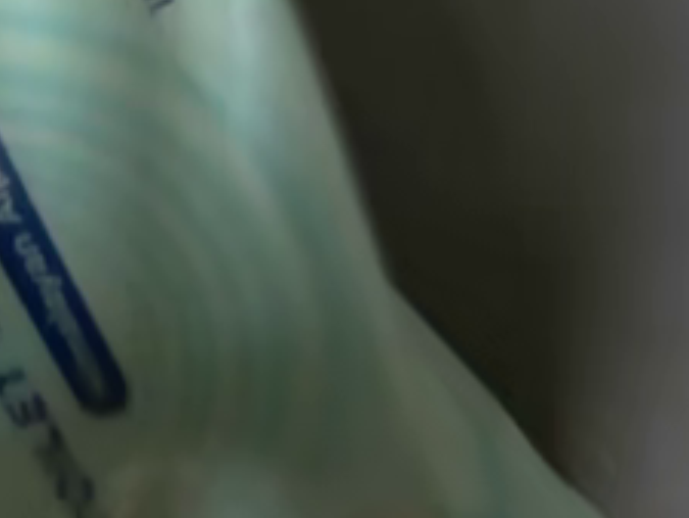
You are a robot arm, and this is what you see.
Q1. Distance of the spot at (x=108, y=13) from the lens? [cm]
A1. 7.4 cm

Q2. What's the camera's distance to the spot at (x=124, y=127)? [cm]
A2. 7.6 cm

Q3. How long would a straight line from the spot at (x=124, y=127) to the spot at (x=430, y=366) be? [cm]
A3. 3.7 cm

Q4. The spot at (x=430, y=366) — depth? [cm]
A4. 9.4 cm

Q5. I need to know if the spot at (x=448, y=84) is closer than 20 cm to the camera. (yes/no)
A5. yes

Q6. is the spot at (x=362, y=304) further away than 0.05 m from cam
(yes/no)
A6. yes

